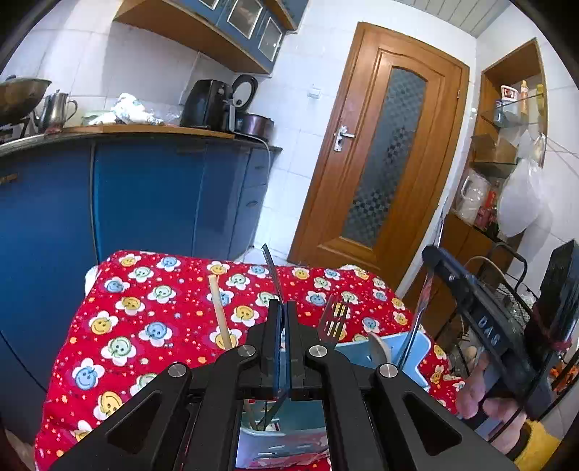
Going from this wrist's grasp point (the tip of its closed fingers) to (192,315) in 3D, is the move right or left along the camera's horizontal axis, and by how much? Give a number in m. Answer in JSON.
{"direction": "left", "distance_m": 0.118}

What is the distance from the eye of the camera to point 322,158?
4.392 ft

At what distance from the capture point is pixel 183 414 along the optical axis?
0.051 m

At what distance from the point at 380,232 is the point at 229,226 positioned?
3.210 feet

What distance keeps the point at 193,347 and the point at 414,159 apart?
149.1cm

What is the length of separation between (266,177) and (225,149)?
1.926 feet

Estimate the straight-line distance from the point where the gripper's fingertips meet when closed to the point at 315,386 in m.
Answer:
0.066

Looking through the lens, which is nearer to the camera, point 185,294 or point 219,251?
point 185,294

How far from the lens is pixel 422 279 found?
48.86 inches

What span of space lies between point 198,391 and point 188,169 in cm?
77.3

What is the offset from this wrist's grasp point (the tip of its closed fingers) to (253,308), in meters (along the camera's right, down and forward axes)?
(-0.044, 0.052, 0.182)

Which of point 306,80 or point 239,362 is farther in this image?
point 306,80

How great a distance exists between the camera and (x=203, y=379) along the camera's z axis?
0.066 metres

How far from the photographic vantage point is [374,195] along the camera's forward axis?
1341 mm

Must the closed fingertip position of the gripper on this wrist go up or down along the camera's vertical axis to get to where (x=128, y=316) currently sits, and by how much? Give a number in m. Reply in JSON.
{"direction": "down", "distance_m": 0.049}

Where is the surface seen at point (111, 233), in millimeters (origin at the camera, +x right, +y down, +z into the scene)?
(-467, -41, 470)

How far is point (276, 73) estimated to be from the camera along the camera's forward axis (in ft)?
3.962

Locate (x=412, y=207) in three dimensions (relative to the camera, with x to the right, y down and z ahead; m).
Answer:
(0.841, -0.269, 1.281)

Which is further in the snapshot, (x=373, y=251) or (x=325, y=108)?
(x=373, y=251)

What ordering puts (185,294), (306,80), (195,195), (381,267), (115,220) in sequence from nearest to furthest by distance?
(185,294) < (115,220) < (195,195) < (306,80) < (381,267)

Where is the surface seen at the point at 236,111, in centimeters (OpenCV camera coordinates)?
(-28.8, -82.3, 114.1)

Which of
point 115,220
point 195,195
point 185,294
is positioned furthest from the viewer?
point 195,195

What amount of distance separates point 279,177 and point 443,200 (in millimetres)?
1134

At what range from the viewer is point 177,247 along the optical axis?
815 millimetres

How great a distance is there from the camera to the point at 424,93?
97.8cm

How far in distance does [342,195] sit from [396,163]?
426 mm

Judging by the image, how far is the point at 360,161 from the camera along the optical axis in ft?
4.193
